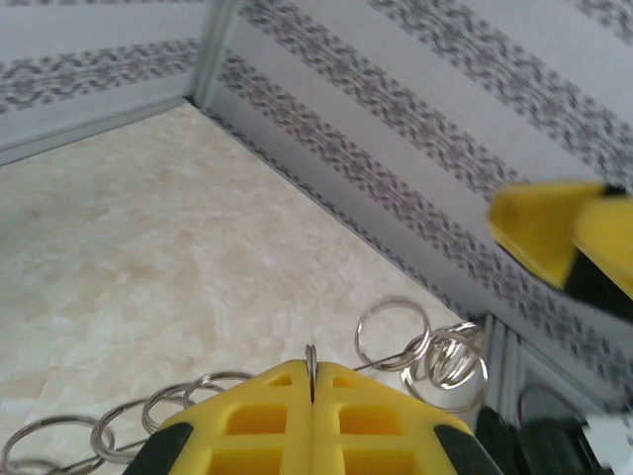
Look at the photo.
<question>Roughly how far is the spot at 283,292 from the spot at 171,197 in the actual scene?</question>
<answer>21.8 centimetres</answer>
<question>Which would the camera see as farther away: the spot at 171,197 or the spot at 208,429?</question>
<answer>the spot at 171,197</answer>
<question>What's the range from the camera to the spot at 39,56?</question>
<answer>48.2 centimetres</answer>
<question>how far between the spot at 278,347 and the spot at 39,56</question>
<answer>47.4 centimetres</answer>
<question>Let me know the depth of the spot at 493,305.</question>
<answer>74.4 centimetres</answer>
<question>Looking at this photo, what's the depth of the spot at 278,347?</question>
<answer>49.9 centimetres</answer>
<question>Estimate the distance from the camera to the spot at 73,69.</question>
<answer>53.5 centimetres</answer>
